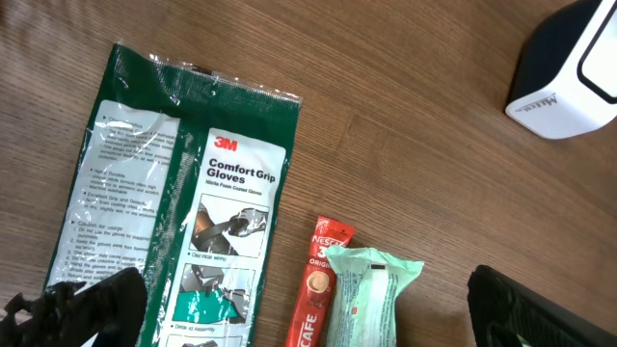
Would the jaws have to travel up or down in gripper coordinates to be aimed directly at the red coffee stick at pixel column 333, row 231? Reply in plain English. For pointing at the red coffee stick at pixel column 333, row 231, the required vertical shift in the gripper frame is down.
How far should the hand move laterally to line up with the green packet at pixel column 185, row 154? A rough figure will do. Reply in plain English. Laterally, the green packet at pixel column 185, row 154 lies away from the gripper tips by 8 cm left.
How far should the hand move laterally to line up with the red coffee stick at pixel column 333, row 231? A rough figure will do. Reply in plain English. Laterally, the red coffee stick at pixel column 333, row 231 lies away from the gripper tips by 2 cm right.
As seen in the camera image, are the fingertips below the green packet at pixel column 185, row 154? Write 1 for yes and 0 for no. 1.
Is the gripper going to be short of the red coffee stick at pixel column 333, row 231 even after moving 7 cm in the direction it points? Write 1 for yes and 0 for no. 1
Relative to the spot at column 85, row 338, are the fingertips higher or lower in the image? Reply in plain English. The fingertips are higher in the image.
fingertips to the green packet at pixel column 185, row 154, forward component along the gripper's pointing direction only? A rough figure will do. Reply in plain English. For the fingertips to be even with the green packet at pixel column 185, row 154, the arm must advance 13 cm.
